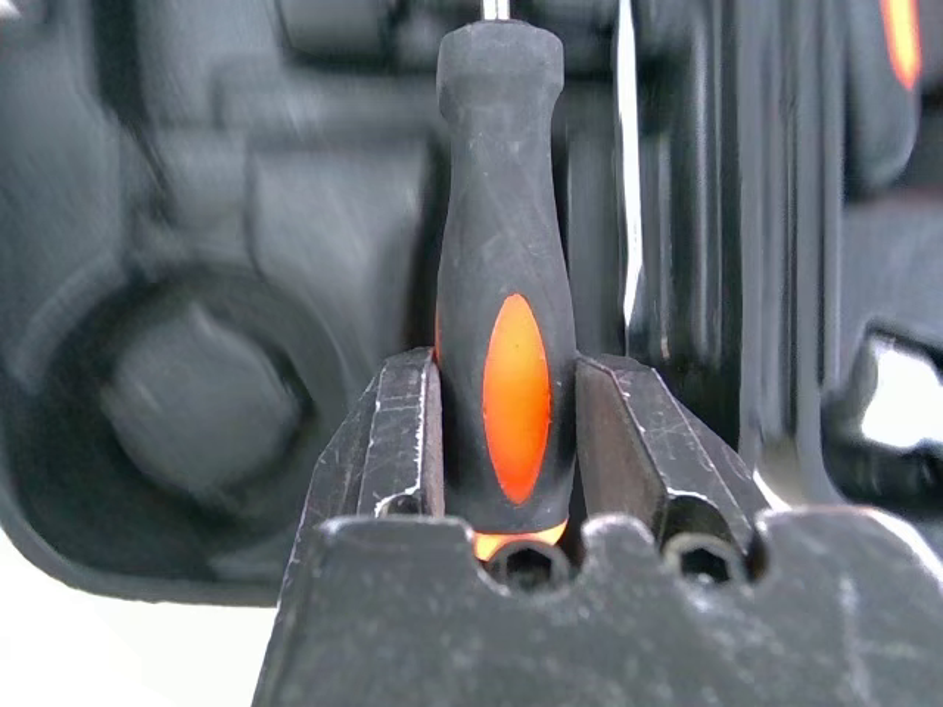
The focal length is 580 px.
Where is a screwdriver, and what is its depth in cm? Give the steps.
Location: (506, 339)
Endpoints: (438, 279), (566, 279)
Size in the image = 566 - 438 = 128 px
Actual size ~ 2.0 cm
Distance = focal length * actual size / size in the image = 580 * 2.0 / 128 = 9.1 cm
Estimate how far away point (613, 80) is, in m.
0.113
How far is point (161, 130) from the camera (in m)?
0.108
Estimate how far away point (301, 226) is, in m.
0.104
